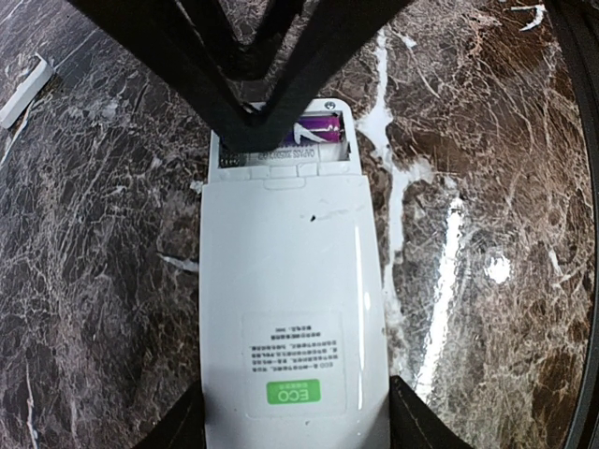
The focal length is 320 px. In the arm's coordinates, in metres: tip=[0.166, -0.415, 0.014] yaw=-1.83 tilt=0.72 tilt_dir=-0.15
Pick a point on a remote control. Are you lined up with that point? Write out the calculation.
Remote control: at (290, 310)
Going straight down, the gripper lands at: (299, 395)
Error right in the picture ~ -0.001 m
Error up in the picture ~ 0.028 m
Picture right, in the arm's axes = (cos(yaw), sin(yaw)) = (cos(-1.83), sin(-1.83)) = (-0.256, -0.967)
Picture up, in the arm's axes = (-sin(yaw), cos(yaw)) = (0.967, -0.256)
Move = error right * picture right + error up * picture up = -0.001 * (-0.256, -0.967) + 0.028 * (0.967, -0.256) = (0.027, -0.006) m
Target = tip + move = (0.166, -0.415) + (0.027, -0.006) = (0.193, -0.421) m
Length of the move = sqrt(0.027**2 + (-0.006)**2) = 0.028 m
Lined up (within 0.02 m)? 0.028 >= 0.02, so no
